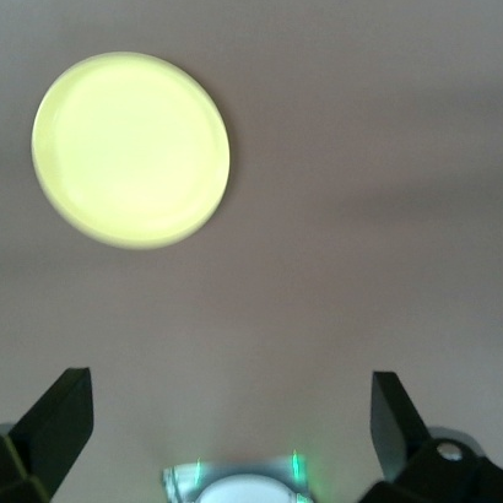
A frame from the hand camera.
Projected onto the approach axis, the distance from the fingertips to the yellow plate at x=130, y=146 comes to 30 cm.
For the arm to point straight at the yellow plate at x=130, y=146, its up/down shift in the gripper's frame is 9 cm up.
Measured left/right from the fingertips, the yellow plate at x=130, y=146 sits 12 cm left.
